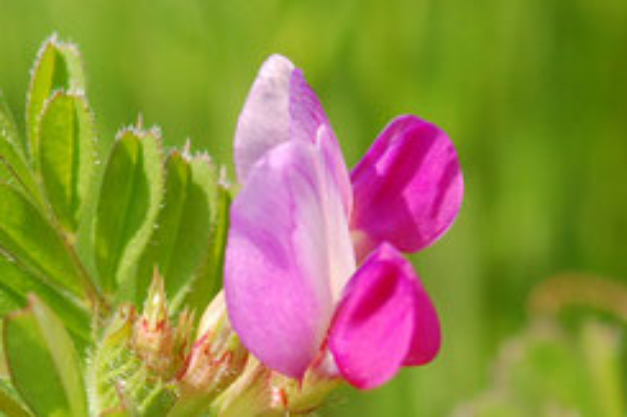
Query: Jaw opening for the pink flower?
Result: ~1.3 cm
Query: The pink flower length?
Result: ~1.8 cm
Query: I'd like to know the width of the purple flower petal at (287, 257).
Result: ~0.7 cm
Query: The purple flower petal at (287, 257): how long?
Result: ~1.2 cm
